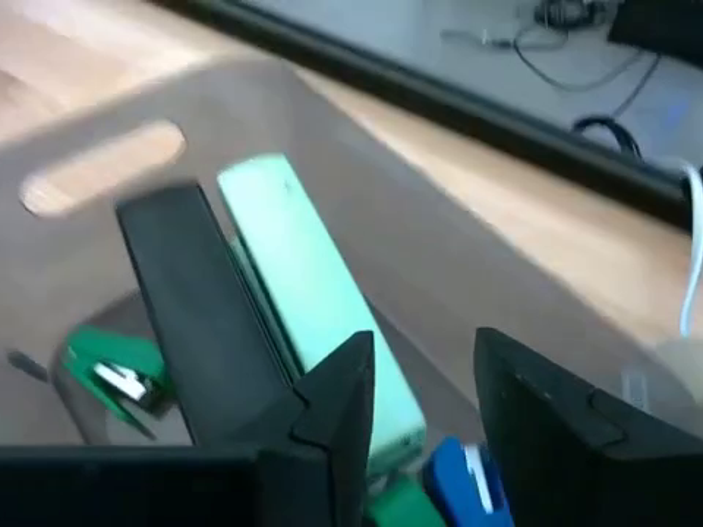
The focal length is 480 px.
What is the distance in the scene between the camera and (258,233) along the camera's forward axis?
0.163 meters

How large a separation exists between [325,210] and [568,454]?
193 millimetres

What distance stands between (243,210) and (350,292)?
0.047 m

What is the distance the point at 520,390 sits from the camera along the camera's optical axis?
7.6 cm

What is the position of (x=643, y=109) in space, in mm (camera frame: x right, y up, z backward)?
(1045, 552, -1631)

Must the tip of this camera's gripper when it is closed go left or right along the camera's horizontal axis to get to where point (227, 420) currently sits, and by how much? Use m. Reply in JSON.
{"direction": "left", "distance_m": 0.050}

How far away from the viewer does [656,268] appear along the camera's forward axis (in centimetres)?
22.2

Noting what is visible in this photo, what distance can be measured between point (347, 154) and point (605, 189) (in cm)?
14.1

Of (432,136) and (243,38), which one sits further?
(243,38)

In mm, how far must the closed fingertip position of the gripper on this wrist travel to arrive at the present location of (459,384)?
90

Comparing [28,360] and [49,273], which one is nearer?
[28,360]

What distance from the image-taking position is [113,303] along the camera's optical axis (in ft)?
0.694

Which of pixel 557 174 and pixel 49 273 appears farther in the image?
pixel 557 174

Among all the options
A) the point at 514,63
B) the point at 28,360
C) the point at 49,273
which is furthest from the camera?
the point at 514,63

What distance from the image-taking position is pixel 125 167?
0.261 meters

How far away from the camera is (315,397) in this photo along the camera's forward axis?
0.234 ft

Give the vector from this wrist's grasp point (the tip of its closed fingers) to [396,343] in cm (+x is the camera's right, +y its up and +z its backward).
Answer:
(0.3, -1.5, -9.2)

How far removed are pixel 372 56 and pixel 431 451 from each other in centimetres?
23.3

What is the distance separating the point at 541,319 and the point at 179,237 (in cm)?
15.2

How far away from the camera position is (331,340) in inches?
5.82

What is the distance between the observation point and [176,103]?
0.292m

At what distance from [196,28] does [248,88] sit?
82 millimetres

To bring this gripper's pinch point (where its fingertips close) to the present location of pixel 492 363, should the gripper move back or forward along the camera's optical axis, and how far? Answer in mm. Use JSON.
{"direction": "back", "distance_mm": 19}

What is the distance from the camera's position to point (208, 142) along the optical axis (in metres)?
0.272

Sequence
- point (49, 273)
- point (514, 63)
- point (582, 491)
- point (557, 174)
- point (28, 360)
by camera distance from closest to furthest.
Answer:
point (582, 491)
point (28, 360)
point (49, 273)
point (557, 174)
point (514, 63)

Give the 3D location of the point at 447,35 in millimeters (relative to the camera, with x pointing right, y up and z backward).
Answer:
(387, 914, -1884)

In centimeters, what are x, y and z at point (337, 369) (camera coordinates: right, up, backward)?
(-0.2, -1.8, -8.2)
